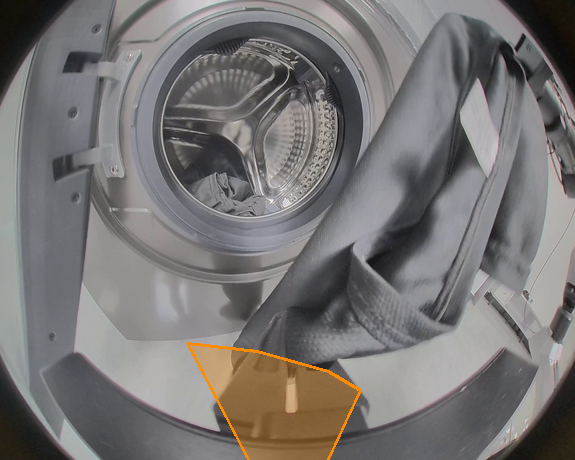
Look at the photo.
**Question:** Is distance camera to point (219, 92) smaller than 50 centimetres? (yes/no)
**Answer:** Yes.

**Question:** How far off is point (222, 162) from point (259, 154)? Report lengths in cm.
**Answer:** 10.8 centimetres.

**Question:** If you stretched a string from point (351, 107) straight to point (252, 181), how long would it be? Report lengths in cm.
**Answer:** 34.0 centimetres.

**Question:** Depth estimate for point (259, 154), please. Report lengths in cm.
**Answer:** 43.0 centimetres.

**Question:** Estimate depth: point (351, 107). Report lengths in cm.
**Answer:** 19.7 centimetres.

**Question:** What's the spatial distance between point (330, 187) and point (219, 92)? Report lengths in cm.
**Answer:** 37.0 centimetres.

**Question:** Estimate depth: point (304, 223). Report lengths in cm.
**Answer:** 26.8 centimetres.

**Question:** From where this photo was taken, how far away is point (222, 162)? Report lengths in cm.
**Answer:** 39.9 centimetres.

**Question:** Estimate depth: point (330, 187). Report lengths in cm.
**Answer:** 28.5 centimetres.

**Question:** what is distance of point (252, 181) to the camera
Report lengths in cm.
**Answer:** 46.1 centimetres.

